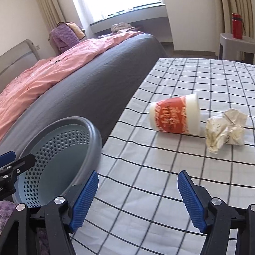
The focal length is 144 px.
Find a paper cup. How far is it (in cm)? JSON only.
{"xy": [174, 117], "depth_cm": 21.2}
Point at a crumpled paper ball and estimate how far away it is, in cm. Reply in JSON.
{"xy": [226, 130], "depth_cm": 19.0}
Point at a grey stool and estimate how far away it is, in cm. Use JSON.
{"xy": [241, 45], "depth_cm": 58.0}
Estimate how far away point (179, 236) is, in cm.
14.1
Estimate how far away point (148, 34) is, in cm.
93.1
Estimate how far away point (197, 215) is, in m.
0.070
